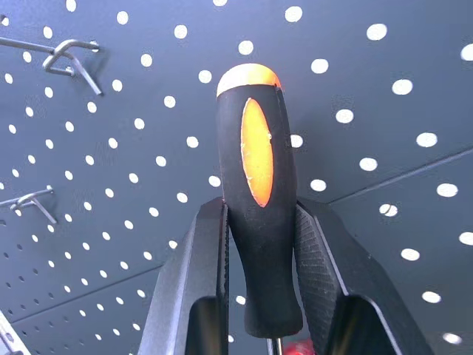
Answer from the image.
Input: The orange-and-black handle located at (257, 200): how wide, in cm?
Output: 2.0
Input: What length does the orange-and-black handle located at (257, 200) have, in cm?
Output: 8.4
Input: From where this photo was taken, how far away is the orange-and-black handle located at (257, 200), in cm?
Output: 8.4
